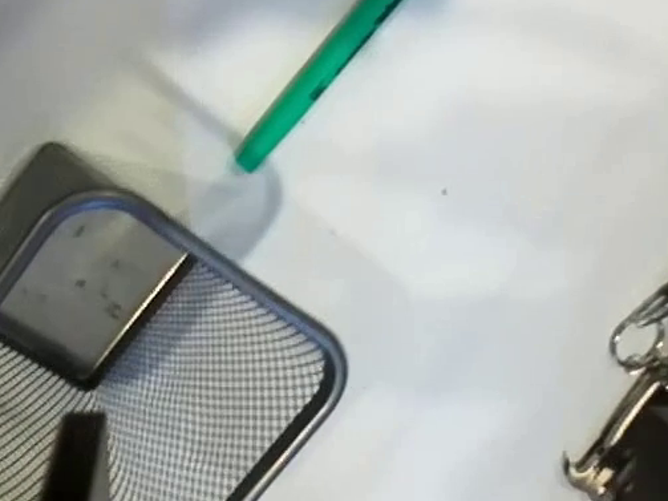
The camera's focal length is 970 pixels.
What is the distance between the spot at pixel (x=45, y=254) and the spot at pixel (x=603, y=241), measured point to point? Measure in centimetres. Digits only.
22.8
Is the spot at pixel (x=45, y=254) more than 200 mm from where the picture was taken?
yes
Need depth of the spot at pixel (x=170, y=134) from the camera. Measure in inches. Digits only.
13.2
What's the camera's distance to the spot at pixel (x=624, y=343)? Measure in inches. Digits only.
17.6
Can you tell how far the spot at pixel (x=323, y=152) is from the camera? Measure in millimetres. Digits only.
360
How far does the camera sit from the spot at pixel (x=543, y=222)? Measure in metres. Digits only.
0.408
